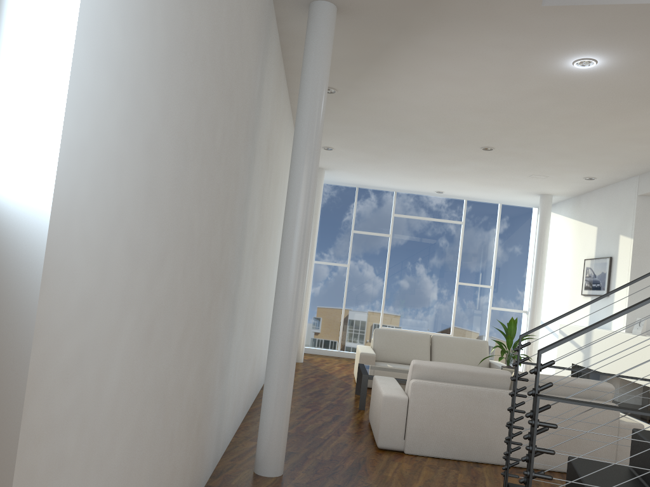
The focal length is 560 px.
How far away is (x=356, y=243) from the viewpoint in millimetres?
7977

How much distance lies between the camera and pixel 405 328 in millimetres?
7929

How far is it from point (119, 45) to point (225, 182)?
117cm

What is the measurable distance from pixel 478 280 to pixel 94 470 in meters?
7.32

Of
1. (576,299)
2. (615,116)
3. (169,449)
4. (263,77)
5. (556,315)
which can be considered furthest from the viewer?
(556,315)

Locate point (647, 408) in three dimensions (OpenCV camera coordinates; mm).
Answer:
(2591, 1204, 4516)

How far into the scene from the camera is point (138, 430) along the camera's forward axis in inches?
56.1

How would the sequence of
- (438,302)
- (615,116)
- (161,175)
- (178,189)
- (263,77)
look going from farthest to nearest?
(438,302)
(615,116)
(263,77)
(178,189)
(161,175)

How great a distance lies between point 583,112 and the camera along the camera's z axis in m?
4.03

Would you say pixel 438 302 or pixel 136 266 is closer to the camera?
pixel 136 266

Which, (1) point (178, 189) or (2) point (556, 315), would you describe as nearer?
(1) point (178, 189)

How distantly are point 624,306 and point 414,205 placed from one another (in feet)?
10.6

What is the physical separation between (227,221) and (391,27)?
1.53 metres

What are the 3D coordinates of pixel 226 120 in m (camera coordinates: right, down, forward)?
(-0.36, -0.51, 2.09)

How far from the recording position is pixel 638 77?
3.34 metres

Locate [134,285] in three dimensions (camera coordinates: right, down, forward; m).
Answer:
(-0.43, 0.06, 1.27)

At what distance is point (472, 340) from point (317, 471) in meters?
3.68

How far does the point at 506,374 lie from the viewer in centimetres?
349

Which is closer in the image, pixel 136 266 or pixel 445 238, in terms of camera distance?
pixel 136 266

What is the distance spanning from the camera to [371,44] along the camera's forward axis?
3.32m

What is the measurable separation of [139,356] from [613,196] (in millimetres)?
5913

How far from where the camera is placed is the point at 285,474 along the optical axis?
282 cm

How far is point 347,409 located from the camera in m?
4.50
